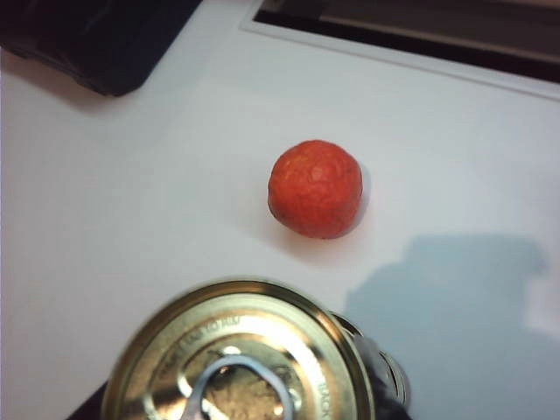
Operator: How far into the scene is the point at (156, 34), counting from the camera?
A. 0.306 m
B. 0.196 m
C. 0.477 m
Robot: C
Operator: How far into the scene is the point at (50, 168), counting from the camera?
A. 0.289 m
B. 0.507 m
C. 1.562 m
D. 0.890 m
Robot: B
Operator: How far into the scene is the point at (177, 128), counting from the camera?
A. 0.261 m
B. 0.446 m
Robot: B
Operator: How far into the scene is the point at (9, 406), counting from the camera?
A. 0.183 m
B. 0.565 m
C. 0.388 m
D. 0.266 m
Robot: C
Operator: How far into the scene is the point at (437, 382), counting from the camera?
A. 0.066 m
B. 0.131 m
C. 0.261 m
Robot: C
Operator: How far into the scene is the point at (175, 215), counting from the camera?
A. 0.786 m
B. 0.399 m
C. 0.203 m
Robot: B
